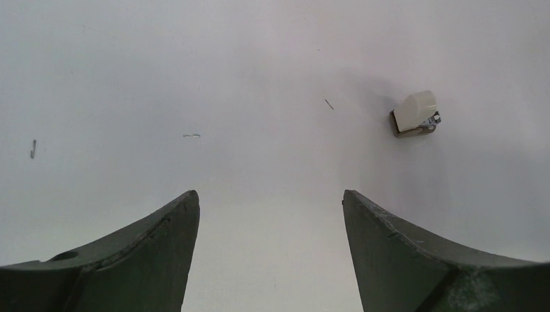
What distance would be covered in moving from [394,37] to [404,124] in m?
0.133

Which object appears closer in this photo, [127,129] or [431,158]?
[127,129]

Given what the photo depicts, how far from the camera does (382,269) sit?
0.096 m

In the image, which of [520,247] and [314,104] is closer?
[314,104]

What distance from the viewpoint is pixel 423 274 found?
0.070 meters

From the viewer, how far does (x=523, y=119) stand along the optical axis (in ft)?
1.391

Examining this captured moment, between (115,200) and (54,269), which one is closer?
(54,269)

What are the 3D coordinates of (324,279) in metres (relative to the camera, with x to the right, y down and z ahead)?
(0.040, 0.101, 0.247)

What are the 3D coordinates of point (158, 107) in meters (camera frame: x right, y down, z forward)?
(-0.088, -0.037, 0.231)

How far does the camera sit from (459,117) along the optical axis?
37.0 centimetres

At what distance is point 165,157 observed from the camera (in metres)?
0.224

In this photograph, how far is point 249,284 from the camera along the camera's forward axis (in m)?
0.223

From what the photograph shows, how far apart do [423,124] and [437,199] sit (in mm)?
81

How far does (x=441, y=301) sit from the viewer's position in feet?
0.208

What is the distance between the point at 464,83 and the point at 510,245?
0.204 metres

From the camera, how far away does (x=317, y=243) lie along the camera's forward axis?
0.831 feet

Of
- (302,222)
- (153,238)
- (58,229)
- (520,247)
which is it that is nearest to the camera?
(153,238)

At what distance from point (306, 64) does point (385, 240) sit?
235mm

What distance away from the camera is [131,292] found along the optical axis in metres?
0.078

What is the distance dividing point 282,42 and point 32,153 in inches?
8.62

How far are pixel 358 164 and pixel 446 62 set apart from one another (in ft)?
0.693

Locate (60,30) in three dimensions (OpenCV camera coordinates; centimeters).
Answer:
(-15.4, -9.0, 21.9)

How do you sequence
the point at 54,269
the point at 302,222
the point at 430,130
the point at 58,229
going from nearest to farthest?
the point at 54,269 → the point at 58,229 → the point at 302,222 → the point at 430,130
